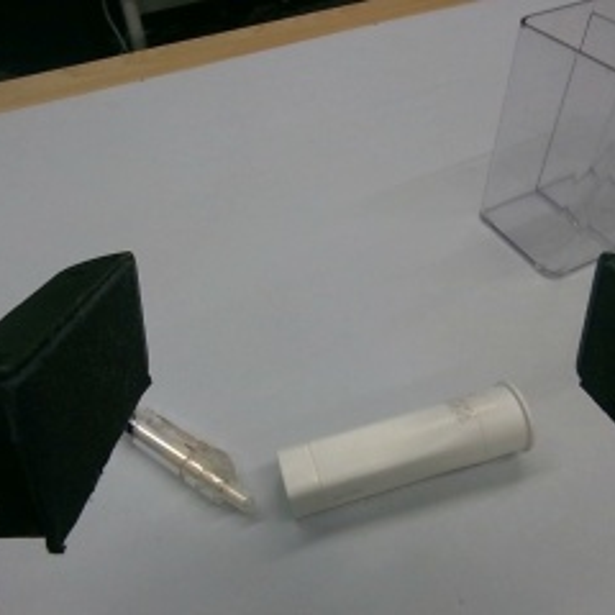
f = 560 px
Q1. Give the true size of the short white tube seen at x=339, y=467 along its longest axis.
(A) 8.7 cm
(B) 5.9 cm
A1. (A) 8.7 cm

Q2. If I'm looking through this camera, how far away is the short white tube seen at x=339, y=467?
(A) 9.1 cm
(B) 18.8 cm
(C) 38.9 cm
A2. (B) 18.8 cm

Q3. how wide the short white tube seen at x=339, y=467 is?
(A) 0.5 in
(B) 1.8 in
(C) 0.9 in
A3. (C) 0.9 in

